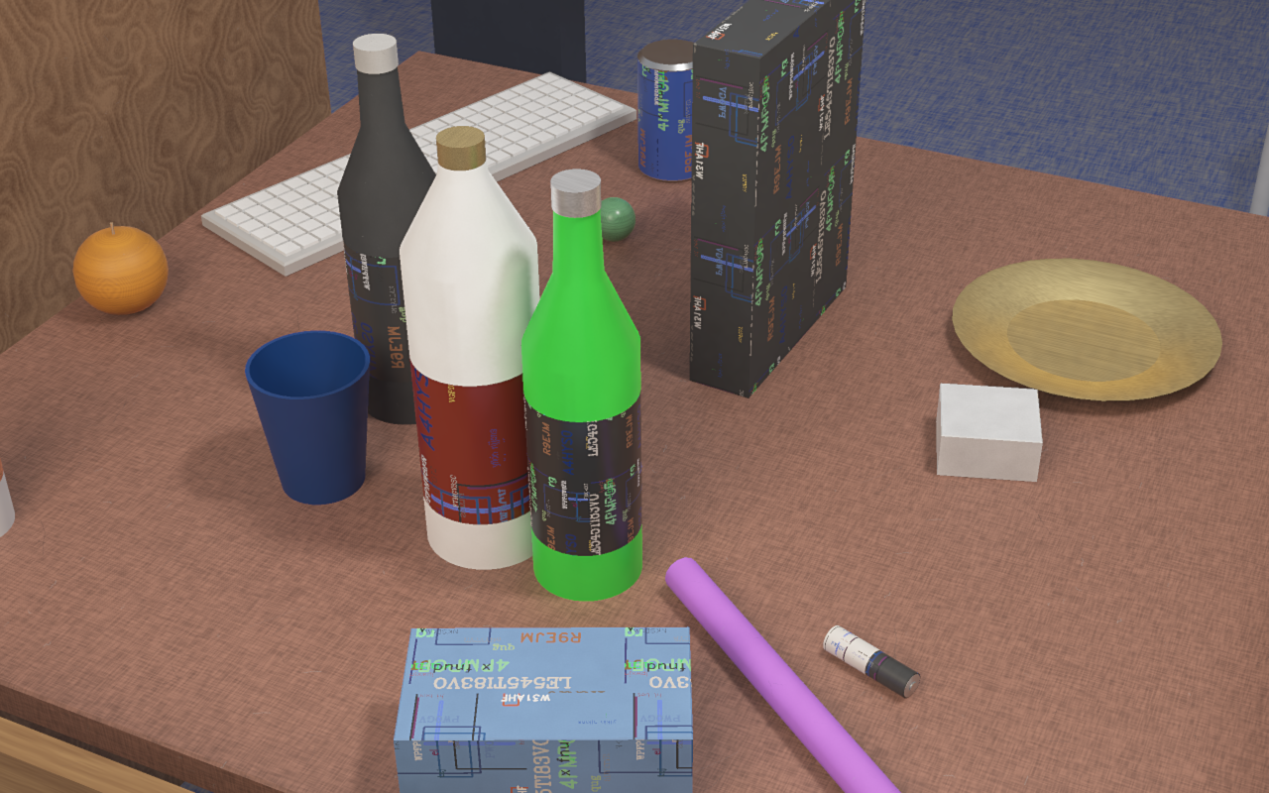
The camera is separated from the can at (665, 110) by 164 cm.
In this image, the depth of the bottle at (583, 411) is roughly 111 cm.
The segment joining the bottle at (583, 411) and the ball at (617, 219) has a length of 49 cm.
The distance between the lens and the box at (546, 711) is 103 cm.
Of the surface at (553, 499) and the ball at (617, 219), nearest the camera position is the surface at (553, 499).
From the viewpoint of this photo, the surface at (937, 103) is 363 cm away.
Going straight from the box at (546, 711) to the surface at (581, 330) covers 23 cm.
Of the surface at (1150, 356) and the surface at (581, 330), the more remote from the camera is the surface at (1150, 356).
